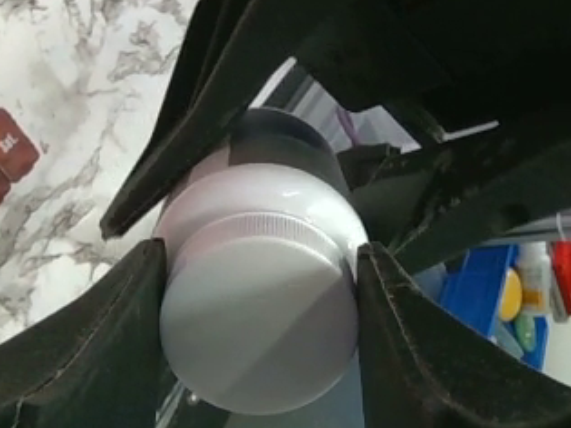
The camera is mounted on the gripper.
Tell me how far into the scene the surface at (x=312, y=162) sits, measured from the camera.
Approximately 16.8 centimetres
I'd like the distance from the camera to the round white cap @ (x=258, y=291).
Approximately 13.6 centimetres
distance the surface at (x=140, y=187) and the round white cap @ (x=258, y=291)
Approximately 5.6 centimetres
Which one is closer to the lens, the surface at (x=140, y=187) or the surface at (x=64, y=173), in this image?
The surface at (x=140, y=187)
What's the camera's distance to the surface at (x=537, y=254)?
Approximately 100.8 centimetres
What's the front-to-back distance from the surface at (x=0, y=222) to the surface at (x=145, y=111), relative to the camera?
Approximately 11.3 centimetres
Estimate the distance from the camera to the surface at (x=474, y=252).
Approximately 102.9 centimetres
